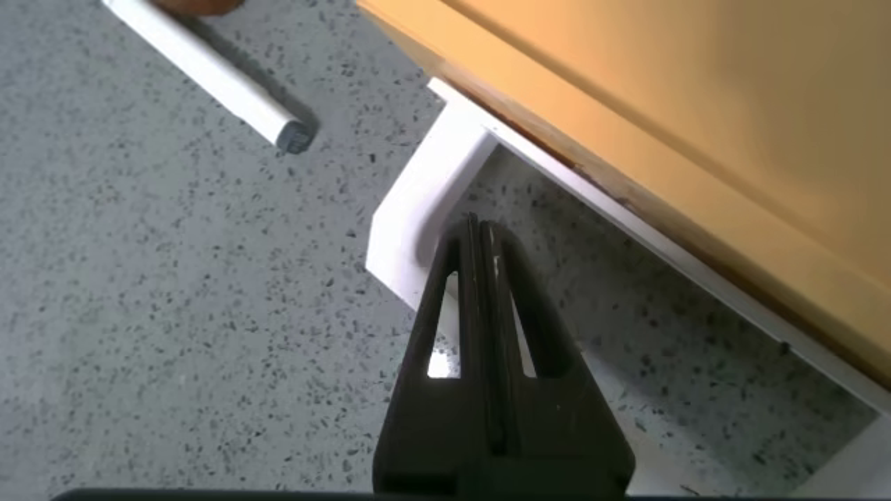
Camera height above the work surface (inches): 6.4
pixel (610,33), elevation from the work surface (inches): 2.9
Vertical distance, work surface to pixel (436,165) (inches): 1.7
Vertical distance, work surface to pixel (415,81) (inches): 0.0
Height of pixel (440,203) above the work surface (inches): 1.6
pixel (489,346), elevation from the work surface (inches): 3.2
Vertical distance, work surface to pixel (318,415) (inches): 0.0
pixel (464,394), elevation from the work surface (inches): 3.6
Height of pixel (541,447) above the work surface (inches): 3.8
